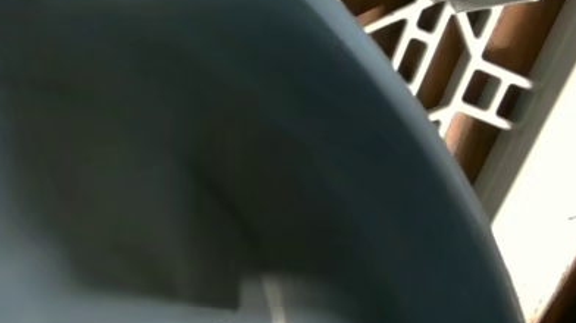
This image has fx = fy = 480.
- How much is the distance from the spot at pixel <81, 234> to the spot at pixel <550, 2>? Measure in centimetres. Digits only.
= 16.8
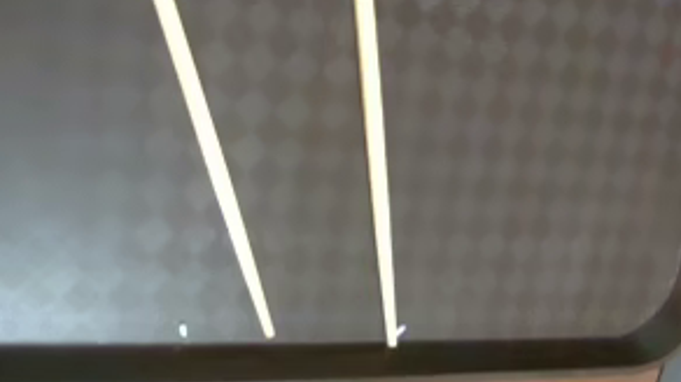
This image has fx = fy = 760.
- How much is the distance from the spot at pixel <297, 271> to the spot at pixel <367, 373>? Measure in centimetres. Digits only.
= 6.0
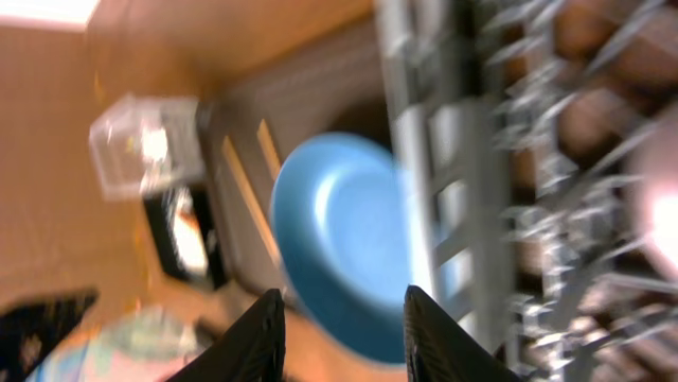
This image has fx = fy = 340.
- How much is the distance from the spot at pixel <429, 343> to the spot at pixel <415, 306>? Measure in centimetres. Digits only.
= 1.1
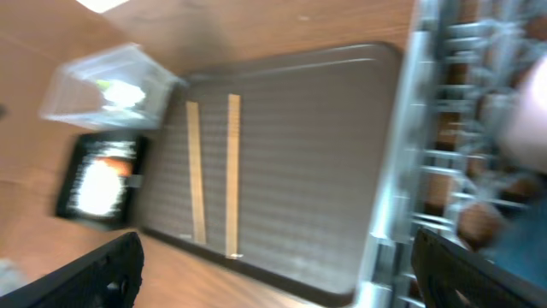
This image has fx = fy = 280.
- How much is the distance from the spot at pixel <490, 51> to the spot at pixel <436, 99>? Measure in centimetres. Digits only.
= 6.8
